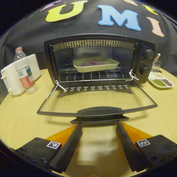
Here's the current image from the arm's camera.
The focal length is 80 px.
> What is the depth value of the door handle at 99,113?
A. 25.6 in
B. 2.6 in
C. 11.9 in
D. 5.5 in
D
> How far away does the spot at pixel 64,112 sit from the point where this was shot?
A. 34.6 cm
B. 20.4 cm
B
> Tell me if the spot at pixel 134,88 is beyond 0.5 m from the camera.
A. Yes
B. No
B
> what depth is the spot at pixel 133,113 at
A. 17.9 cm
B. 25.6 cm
A
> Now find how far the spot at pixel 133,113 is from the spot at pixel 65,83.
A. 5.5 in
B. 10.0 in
B
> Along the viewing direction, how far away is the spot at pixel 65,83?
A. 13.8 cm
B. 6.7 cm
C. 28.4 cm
C
